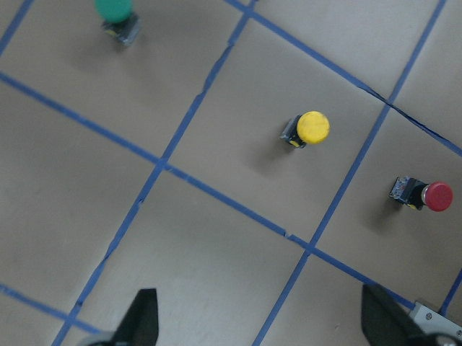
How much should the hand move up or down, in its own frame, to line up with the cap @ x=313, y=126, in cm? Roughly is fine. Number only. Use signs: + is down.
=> -9
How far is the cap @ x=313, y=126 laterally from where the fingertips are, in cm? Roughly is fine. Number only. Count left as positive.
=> -8
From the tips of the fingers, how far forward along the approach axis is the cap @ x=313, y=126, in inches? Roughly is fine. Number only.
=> 9
